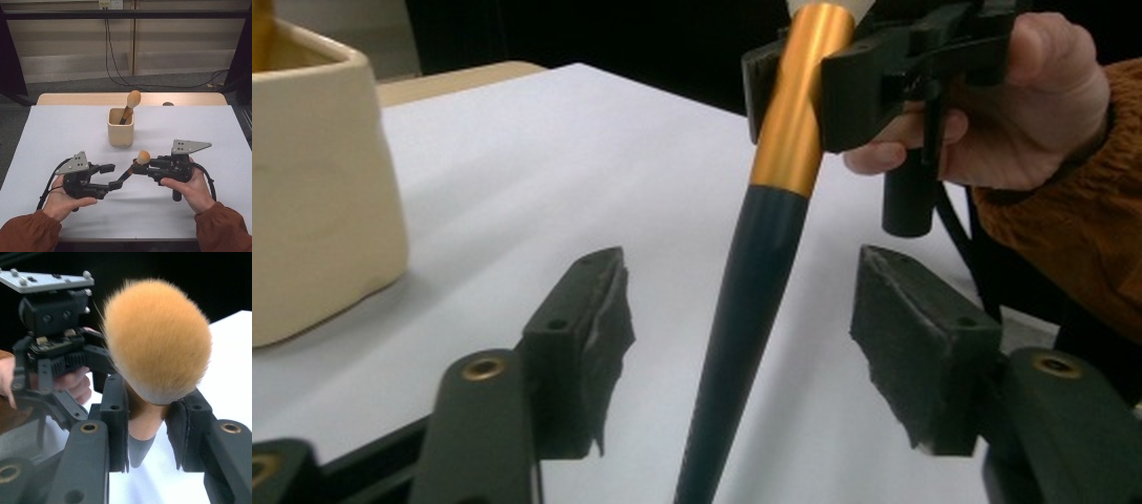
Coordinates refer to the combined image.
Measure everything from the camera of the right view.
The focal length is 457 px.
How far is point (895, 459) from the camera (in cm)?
20.1
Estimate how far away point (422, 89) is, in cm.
48.5
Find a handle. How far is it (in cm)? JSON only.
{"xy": [746, 305], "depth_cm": 11.4}
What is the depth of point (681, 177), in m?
0.387
